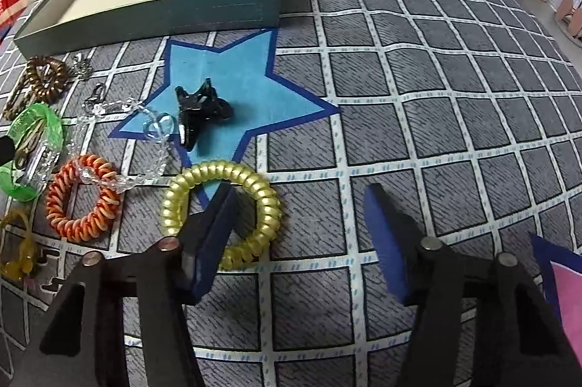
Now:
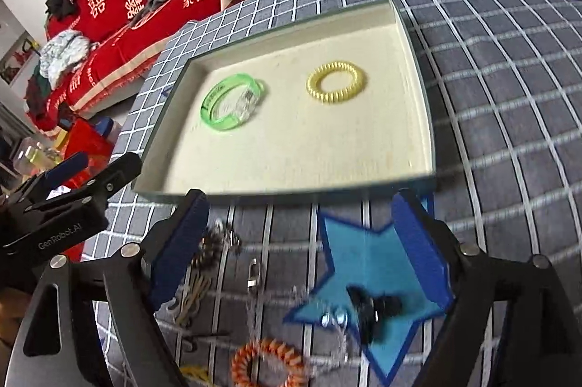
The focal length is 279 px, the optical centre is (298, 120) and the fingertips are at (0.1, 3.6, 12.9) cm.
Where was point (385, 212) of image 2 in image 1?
[230, 37]
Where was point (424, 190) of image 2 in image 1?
[269, 20]
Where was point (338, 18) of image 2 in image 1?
out of view
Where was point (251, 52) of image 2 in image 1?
out of view
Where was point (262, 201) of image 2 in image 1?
[121, 38]
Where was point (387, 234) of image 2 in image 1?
[227, 52]
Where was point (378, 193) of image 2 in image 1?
[227, 26]
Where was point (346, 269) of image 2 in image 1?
[180, 79]
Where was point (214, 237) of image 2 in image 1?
[70, 71]
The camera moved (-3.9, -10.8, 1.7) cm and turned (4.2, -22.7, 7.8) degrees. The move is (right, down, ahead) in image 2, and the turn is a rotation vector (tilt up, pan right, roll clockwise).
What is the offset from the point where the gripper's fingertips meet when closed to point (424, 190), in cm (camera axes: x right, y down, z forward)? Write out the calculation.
Match in image 1: (269, 20)
Lens distortion: too large to triangulate
Depth ~ 16.8 cm
Right of the camera ~ 8.4 cm
Down from the camera ~ 4.6 cm
From the fingertips = (right, down, depth) - fingertips = (8.4, 4.6, 16.8) - (0.1, 3.6, 12.9) = (8.3, 1.0, 3.9) cm
Between the fingers? no
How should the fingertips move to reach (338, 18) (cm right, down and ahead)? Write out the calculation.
Match in image 1: out of view, so can't triangulate
Depth ~ 30.3 cm
Right of the camera ~ 4.5 cm
Down from the camera ~ -11.7 cm
From the fingertips = (right, down, depth) - fingertips = (4.5, -11.7, 30.3) - (0.1, 3.6, 12.9) = (4.4, -15.3, 17.4) cm
Between the fingers? no
